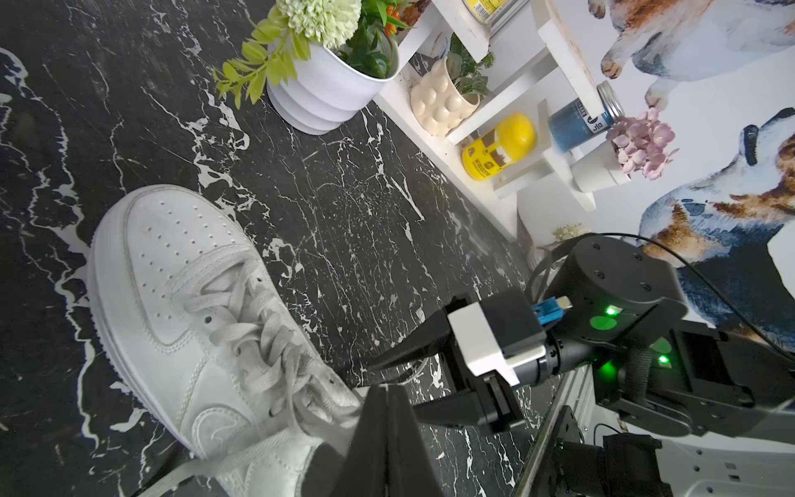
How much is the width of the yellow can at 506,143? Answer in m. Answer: 0.07 m
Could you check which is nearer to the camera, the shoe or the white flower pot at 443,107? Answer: The shoe
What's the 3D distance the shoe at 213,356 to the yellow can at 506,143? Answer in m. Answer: 0.49 m
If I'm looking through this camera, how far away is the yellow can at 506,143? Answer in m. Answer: 0.47 m
